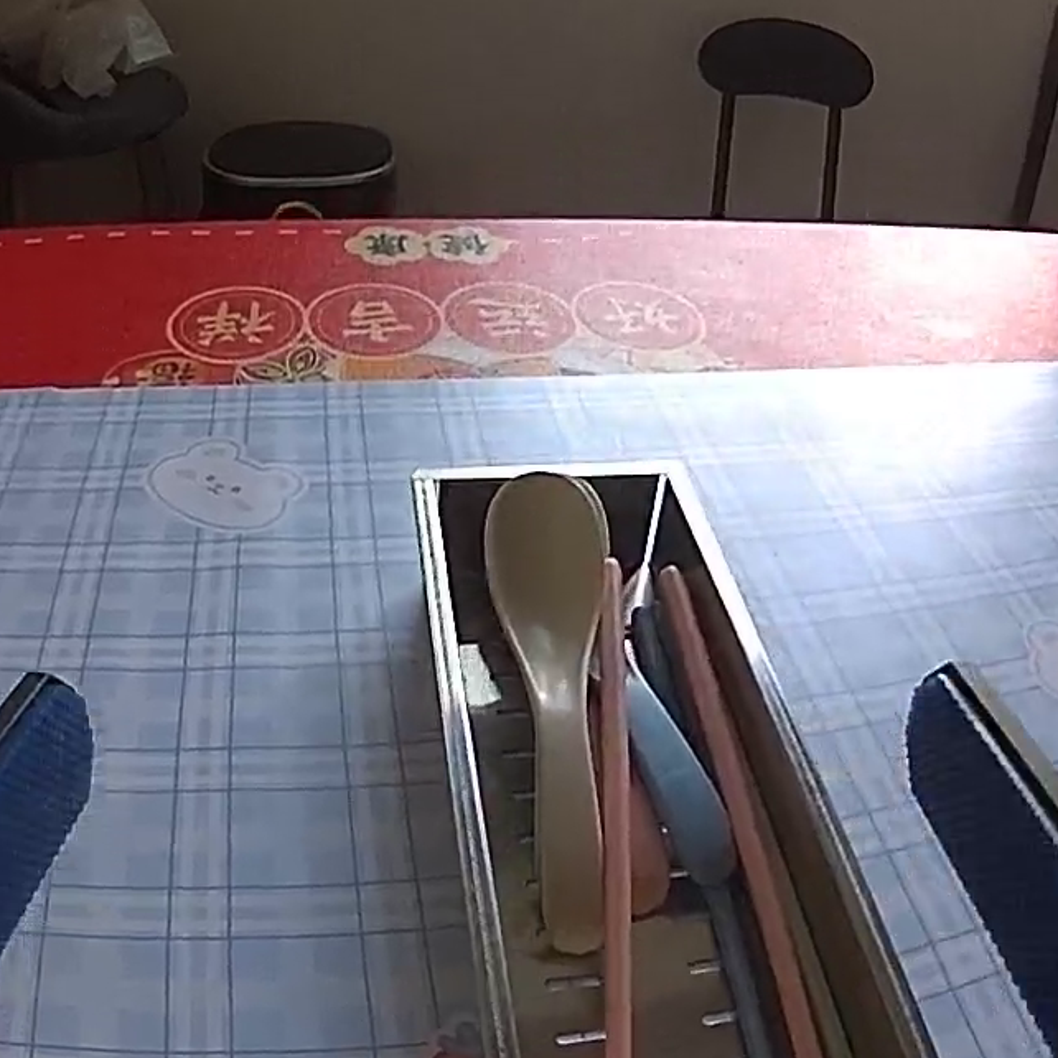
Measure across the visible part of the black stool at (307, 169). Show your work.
Actual span ≈ 22.7 cm
Endpoints: (203, 169), (394, 169)
Apparent span = 394 - 203 = 191 px
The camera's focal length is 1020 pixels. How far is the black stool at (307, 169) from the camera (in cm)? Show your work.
Distance = focal length * actual span / apparent span = 1020 * 22.7 / 191 = 121.2 cm
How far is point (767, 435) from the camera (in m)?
0.460
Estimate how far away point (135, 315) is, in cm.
52.4
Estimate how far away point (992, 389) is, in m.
0.513
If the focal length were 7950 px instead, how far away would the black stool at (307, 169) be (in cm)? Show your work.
Distance = focal length * actual span / apparent span = 7950 * 22.7 / 191 = 944.8 cm
